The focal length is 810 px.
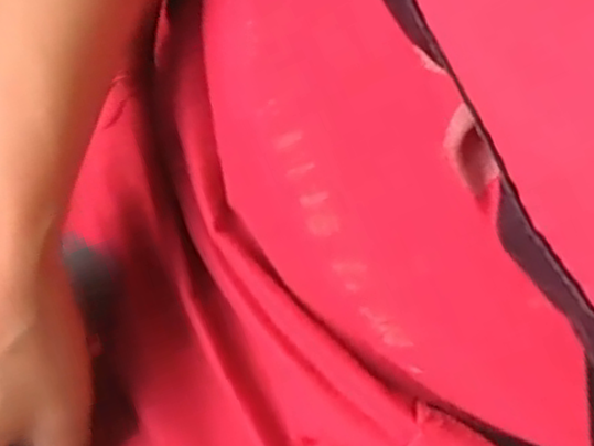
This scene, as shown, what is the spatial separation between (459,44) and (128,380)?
8.85 inches

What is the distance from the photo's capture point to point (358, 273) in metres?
0.281

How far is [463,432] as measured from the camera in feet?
0.973

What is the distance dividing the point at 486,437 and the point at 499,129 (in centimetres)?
15.7

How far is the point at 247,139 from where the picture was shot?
0.295 meters

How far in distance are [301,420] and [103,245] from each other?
11.3 centimetres

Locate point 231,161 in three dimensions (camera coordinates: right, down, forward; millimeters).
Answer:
(-25, -23, 306)

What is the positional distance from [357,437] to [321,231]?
3.14 inches

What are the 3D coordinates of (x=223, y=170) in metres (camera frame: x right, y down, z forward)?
(-0.029, -0.020, 0.313)

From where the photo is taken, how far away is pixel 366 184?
0.864 feet

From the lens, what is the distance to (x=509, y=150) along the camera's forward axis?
6.81 inches

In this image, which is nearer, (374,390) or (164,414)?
(374,390)

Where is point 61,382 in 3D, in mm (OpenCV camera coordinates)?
(-87, 59, 296)

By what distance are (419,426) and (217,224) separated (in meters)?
0.101

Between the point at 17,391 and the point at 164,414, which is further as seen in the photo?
the point at 164,414

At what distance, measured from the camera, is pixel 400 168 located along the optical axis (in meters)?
0.250

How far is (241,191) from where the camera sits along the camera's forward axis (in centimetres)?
30.7

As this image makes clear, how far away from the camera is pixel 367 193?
26.4 centimetres

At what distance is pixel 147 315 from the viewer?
34.4cm

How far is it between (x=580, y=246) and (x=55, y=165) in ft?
0.580
